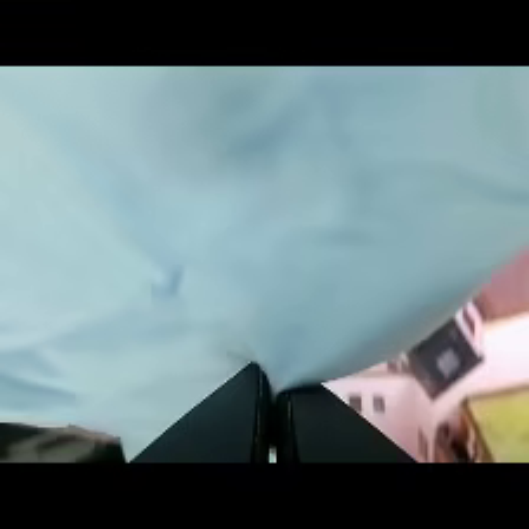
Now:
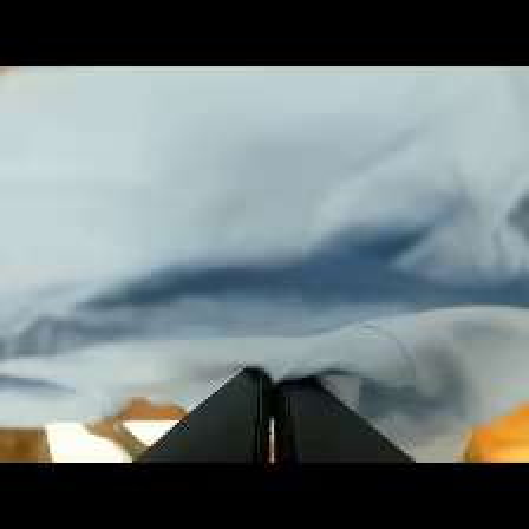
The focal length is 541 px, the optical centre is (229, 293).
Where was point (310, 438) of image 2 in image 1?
on the gripper
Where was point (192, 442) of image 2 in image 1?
on the gripper
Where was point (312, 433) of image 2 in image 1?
on the gripper
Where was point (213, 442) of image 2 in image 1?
on the gripper
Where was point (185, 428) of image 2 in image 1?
on the gripper
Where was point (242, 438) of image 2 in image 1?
on the gripper
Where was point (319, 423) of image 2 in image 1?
on the gripper
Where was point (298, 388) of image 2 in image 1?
on the gripper
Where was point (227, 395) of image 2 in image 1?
on the gripper
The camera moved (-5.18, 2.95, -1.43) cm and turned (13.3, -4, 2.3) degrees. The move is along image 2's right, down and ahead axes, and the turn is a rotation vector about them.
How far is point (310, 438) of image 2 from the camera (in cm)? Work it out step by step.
Match in image 1: it moves with the camera, so can't triangulate
Depth by eye ≈ 11.1 cm
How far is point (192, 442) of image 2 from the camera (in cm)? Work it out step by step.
Match in image 1: it moves with the camera, so can't triangulate
Depth by eye ≈ 10.6 cm
